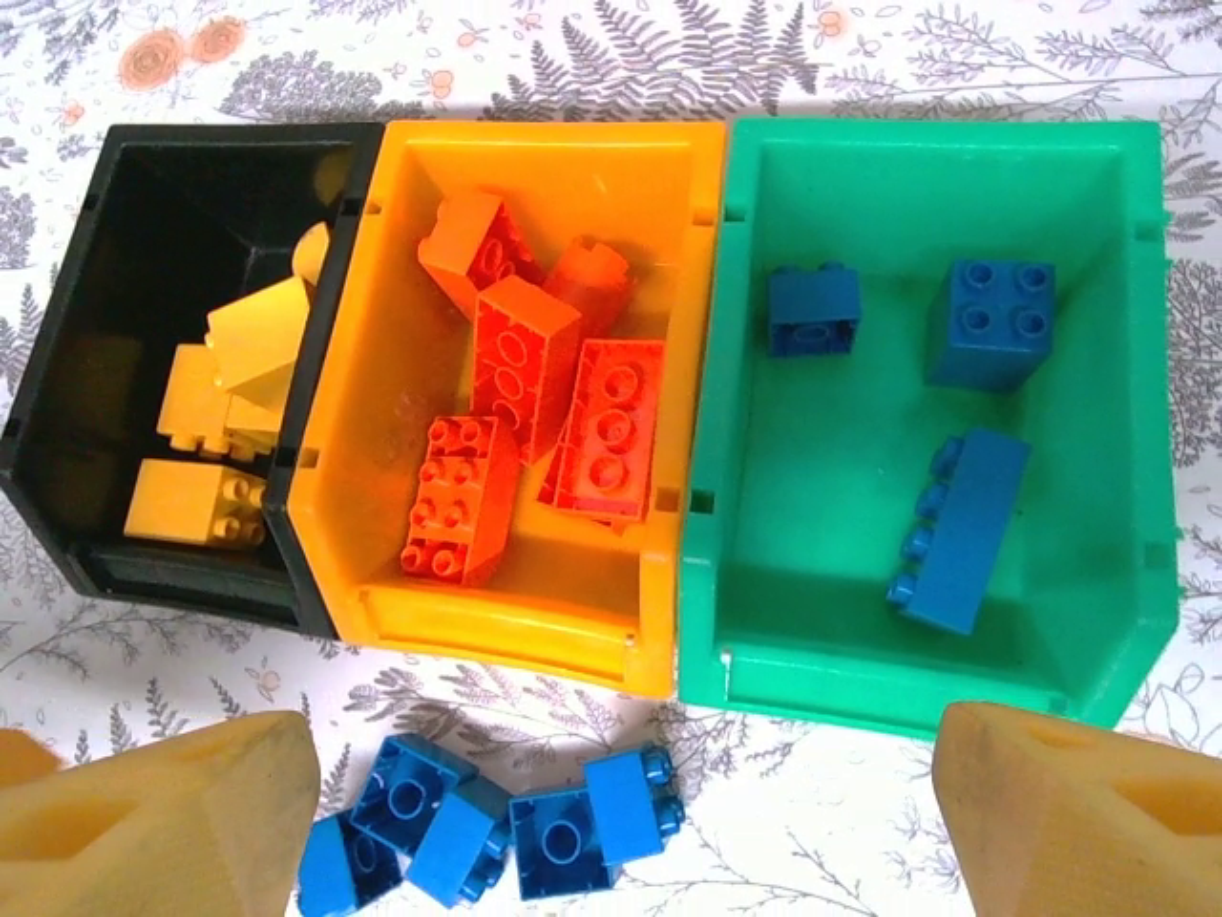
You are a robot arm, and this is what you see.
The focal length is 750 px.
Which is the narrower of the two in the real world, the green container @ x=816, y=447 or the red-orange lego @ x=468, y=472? The red-orange lego.
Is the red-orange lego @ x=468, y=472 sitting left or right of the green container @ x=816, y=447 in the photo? Left.
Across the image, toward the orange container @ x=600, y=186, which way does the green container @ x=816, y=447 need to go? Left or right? Left.
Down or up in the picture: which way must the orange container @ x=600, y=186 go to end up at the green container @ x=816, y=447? Down.
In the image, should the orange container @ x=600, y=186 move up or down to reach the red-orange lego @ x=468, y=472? Down.
